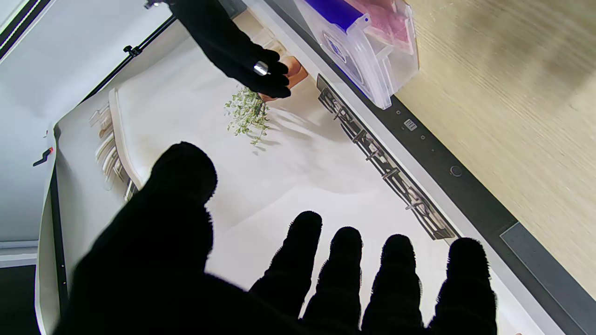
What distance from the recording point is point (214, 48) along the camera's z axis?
278mm

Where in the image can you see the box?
[368,50]

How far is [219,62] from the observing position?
295 mm
